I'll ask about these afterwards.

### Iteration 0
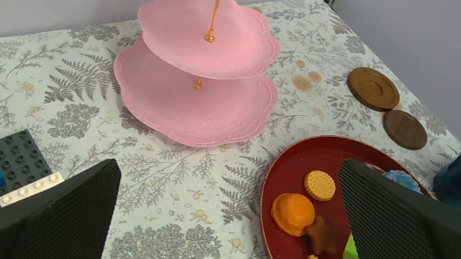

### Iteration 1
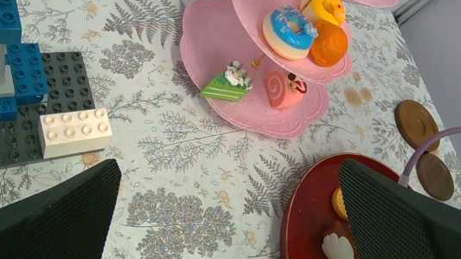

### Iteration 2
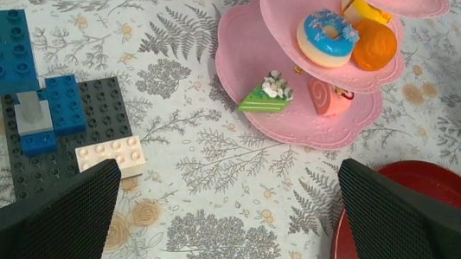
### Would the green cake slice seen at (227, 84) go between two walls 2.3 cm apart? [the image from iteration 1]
No

